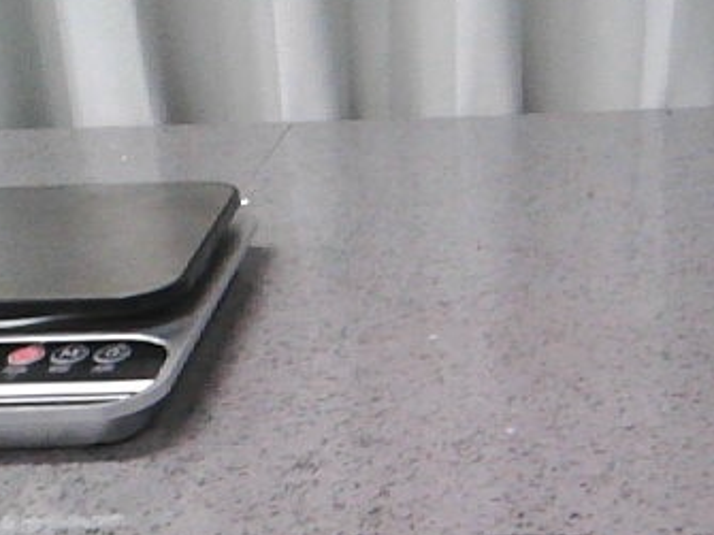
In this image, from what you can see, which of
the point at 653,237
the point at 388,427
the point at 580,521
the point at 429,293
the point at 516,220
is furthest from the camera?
the point at 516,220

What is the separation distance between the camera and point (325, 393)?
14.56 inches

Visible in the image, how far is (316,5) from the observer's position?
30.12 inches

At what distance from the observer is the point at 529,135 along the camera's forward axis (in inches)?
28.06

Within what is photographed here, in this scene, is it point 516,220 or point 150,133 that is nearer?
point 516,220

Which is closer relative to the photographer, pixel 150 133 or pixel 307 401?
pixel 307 401

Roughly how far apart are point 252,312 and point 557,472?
0.18 meters

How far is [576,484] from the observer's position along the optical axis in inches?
11.87

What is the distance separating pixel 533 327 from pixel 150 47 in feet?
1.55

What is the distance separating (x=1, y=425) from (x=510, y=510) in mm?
160

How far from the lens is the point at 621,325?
407mm

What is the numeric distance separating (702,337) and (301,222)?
0.781 ft

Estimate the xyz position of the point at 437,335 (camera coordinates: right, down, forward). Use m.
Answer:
(0.032, 0.027, 0.409)

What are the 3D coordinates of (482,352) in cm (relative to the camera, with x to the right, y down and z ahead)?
(4.7, 3.2, 39.1)

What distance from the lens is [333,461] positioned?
1.068ft

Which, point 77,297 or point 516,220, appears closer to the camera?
point 77,297

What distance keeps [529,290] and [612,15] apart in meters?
0.38

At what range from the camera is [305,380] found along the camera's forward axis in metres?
0.38

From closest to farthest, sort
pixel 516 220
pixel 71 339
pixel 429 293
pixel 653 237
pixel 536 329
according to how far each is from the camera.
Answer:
pixel 71 339 < pixel 536 329 < pixel 429 293 < pixel 653 237 < pixel 516 220

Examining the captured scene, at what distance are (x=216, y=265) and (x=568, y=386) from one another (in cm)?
15.7

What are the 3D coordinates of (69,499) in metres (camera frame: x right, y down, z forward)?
(-0.085, 0.069, 0.317)

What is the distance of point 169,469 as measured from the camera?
0.33 meters

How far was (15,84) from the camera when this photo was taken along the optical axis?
83.4cm
